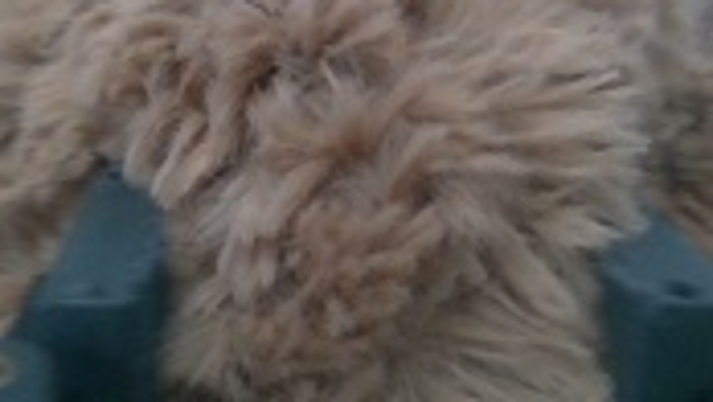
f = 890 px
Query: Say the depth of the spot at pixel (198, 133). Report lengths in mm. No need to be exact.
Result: 83 millimeters
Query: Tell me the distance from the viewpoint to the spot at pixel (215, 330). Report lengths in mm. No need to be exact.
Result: 78 millimeters
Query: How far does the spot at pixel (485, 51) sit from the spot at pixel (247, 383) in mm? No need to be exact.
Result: 37 millimeters
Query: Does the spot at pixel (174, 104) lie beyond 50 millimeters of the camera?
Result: yes
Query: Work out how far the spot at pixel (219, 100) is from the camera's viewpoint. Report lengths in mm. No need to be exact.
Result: 82 millimeters
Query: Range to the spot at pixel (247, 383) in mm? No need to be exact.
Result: 77 millimeters
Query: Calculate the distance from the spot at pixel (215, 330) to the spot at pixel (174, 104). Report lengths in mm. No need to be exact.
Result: 22 millimeters
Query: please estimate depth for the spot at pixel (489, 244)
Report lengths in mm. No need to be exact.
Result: 79 millimeters
